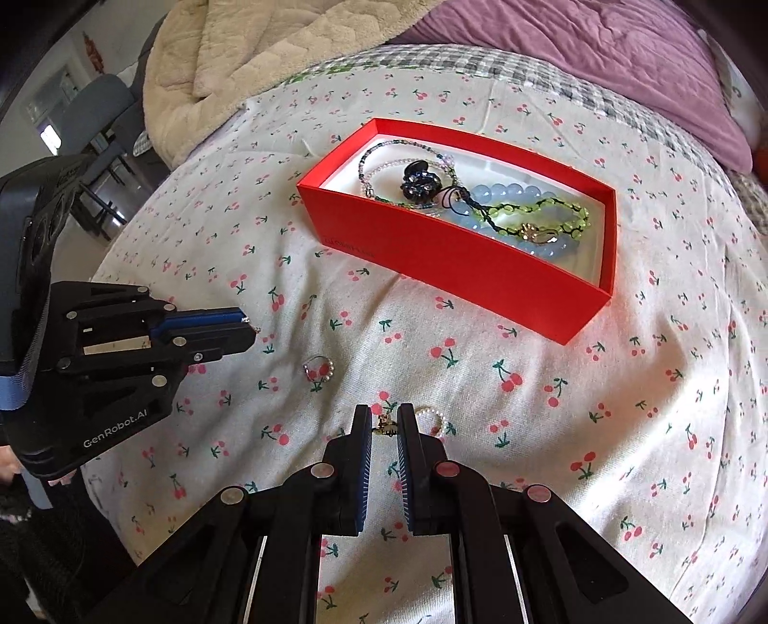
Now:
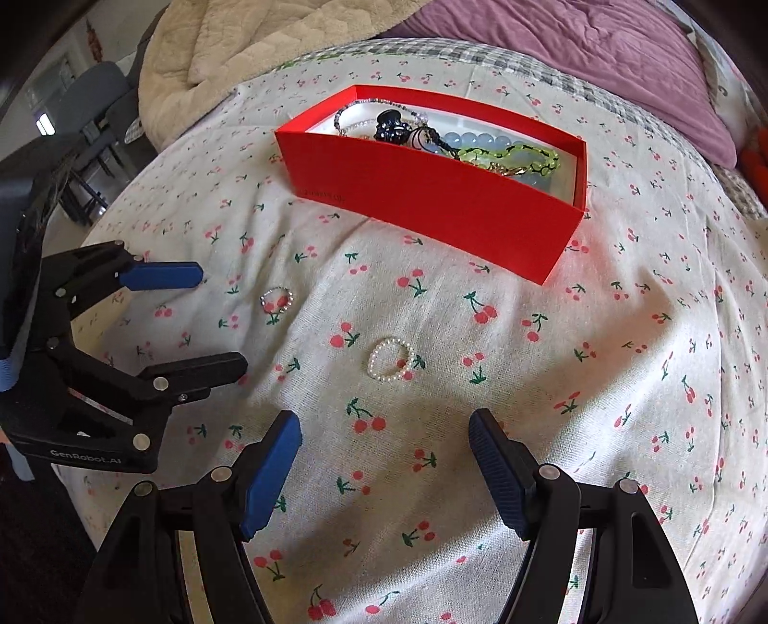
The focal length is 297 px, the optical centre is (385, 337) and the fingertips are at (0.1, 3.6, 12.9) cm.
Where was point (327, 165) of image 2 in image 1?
[354, 224]
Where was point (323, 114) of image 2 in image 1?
[345, 156]
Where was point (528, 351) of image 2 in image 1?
[548, 416]
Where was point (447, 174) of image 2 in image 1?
[478, 249]
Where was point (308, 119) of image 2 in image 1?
[330, 164]
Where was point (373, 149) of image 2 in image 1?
[403, 217]
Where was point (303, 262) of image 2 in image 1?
[338, 330]
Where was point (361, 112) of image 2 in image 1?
[384, 153]
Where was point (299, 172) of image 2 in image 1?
[324, 226]
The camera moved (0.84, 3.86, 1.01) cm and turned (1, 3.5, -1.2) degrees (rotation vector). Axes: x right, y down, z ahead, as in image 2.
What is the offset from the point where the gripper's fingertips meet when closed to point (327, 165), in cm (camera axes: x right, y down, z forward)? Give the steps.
Same point in image 1: (354, 224)
Lens distortion: too large to triangulate
Depth ~ 15.2 cm
Right of the camera ~ -3.4 cm
Down from the camera ~ -10.2 cm
Offset = (right, down, depth) - fingertips = (-3.4, -10.2, 15.2) - (0.1, 3.6, 12.9) = (-3.5, -13.8, 2.3) cm
Would the fingertips close on that exact spot? no
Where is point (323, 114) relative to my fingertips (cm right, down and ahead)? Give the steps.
Same point in image 1: (345, 156)
Lens distortion: too large to triangulate
Depth ~ 16.4 cm
Right of the camera ~ -4.4 cm
Down from the camera ~ -16.0 cm
Offset = (right, down, depth) - fingertips = (-4.4, -16.0, 16.4) - (0.1, 3.6, 12.9) = (-4.5, -19.6, 3.5) cm
Would the fingertips close on that exact spot? no
